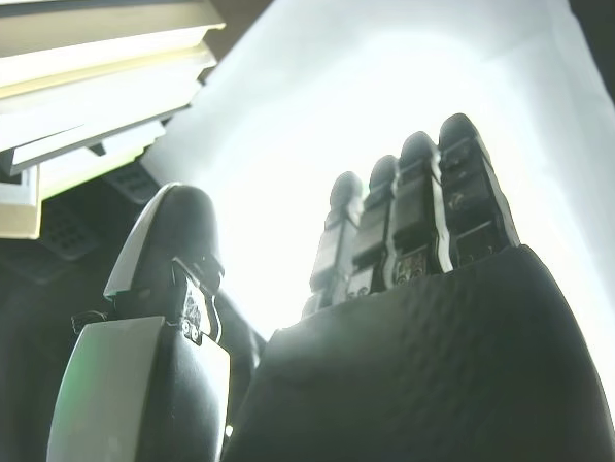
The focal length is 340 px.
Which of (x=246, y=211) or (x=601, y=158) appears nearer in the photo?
(x=601, y=158)

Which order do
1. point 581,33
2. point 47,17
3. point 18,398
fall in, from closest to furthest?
point 47,17
point 581,33
point 18,398

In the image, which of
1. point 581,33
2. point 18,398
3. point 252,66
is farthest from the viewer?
point 18,398

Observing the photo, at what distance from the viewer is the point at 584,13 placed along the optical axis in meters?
0.289

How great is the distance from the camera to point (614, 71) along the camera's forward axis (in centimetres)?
30.0

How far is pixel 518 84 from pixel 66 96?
14.75 inches

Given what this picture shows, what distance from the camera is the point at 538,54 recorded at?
1.020ft

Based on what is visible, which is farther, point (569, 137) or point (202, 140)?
point (202, 140)

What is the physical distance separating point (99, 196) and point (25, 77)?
1.305ft

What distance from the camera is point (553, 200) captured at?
1.208ft

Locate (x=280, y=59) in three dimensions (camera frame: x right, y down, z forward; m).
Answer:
(-0.030, -0.198, 0.411)

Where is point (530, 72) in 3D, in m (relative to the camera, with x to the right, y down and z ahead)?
(0.216, -0.154, 0.319)

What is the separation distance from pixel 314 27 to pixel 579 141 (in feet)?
1.001

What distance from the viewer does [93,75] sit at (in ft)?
0.765

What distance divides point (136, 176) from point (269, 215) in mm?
212

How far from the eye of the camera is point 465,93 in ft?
1.144

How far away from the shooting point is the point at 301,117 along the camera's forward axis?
0.435m

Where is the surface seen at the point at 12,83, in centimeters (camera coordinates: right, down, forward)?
(-15.6, -7.8, 19.4)

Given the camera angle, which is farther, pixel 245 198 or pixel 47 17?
pixel 245 198

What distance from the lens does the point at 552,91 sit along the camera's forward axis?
32.1cm

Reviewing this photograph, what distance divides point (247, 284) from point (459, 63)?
0.482 m

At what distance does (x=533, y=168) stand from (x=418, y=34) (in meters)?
0.188

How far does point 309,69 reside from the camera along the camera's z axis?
403 millimetres
